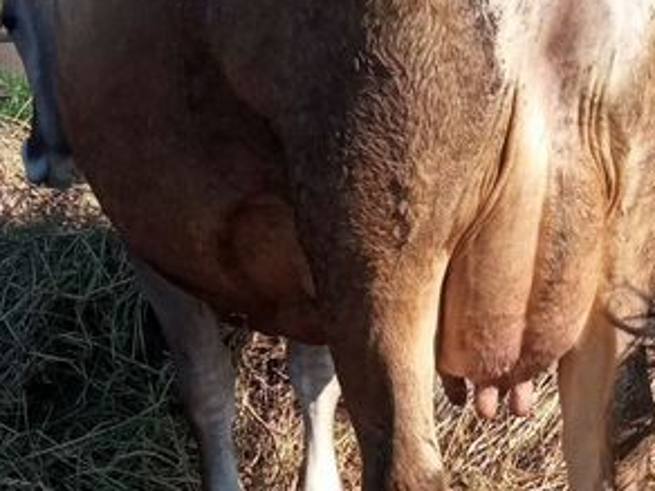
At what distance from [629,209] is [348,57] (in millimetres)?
648

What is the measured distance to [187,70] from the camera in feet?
10.9

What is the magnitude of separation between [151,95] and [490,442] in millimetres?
1850

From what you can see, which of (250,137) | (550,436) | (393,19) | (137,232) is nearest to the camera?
(393,19)

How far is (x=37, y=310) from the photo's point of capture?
18.5ft

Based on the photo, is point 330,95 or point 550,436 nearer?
point 330,95

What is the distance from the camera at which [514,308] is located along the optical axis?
2972 millimetres

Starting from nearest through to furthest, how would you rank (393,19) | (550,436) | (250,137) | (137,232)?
(393,19) < (250,137) < (137,232) < (550,436)

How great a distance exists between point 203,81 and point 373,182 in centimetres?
63

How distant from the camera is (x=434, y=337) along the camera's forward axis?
9.79 feet

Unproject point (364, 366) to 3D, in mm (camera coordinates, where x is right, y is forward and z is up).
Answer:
(74, 2966, -244)

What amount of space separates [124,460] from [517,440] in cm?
136

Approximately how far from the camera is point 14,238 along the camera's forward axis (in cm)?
612

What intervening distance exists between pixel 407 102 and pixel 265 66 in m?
0.36

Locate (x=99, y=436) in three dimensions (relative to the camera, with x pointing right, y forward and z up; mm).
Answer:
(-785, 5203, -664)

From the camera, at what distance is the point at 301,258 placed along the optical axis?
134 inches

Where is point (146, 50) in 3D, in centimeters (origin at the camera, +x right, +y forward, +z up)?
(-41, 349, 44)

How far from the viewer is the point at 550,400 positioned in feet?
16.2

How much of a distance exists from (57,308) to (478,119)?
3.27m

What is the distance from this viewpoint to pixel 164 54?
11.2 feet

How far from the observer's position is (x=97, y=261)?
19.0 ft

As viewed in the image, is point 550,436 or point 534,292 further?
point 550,436

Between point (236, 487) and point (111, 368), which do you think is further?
point (111, 368)
